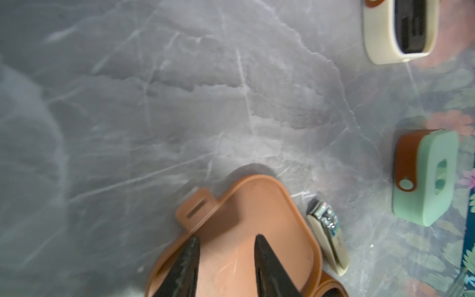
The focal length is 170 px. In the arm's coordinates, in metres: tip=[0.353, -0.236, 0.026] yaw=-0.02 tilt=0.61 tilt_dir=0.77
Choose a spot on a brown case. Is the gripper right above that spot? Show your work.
Brown case: pixel (256, 208)
Spot straight below the gripper: (222, 234)
Error right in the image ≈ 0.025 m
Error up in the image ≈ 0.011 m
Image right, in the arm's axes = (cos(yaw), sin(yaw)) = (cos(-0.02), sin(-0.02)) = (1.000, -0.020)
Image up, in the arm's axes = (-sin(yaw), cos(yaw)) = (0.020, 1.000)
Move = error right × image right + error up × image up = 0.025 × (1.000, -0.020) + 0.011 × (0.020, 1.000) = (0.025, 0.010) m
New position = tip + move = (0.353, -0.236) + (0.025, 0.010) = (0.378, -0.226) m
Distance to move = √(0.025² + 0.010²) = 0.027 m
Lined up (within 0.02 m)? 0.027 ≥ 0.02, so no
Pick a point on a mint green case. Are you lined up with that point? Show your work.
Mint green case: pixel (421, 205)
Spot straight below the gripper: (222, 234)
Error right in the image ≈ 0.246 m
Error up in the image ≈ -0.017 m (measured in the arm's xy plane; from this camera angle, the point appears above the landing spot)
Image right, in the arm's axes = (cos(yaw), sin(yaw)) = (cos(-0.02), sin(-0.02)) = (1.000, -0.020)
Image up, in the arm's axes = (-sin(yaw), cos(yaw)) = (0.020, 1.000)
Move = error right × image right + error up × image up = 0.246 × (1.000, -0.020) + (-0.017) × (0.020, 1.000) = (0.246, -0.022) m
New position = tip + move = (0.353, -0.236) + (0.246, -0.022) = (0.599, -0.258) m
Distance to move = √(0.246² + (-0.022)²) = 0.247 m
Lined up (within 0.02 m)? 0.247 ≥ 0.02, so no
